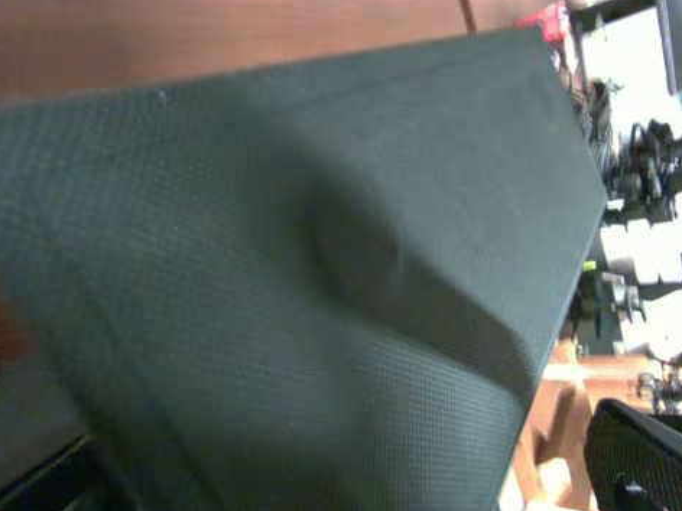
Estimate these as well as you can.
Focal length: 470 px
- Give an estimate of the distance between the spot at pixel (2, 355) and the spot at pixel (653, 302). Answer in centimetres. Just the number.
= 154
- Give the depth of the spot at pixel (666, 270) relative to the camera. Answer in centimetres. Just the number.
= 126
- Which is at a greater distance from the camera, the spot at pixel (145, 16) or the spot at pixel (679, 246)?
= spot at pixel (679, 246)
- Which is farther out, the spot at pixel (672, 134) or the spot at pixel (195, 35)?
= spot at pixel (672, 134)
- Which lies at a shorter distance from the camera: the spot at pixel (653, 302) or the spot at pixel (2, 355)?
= spot at pixel (2, 355)
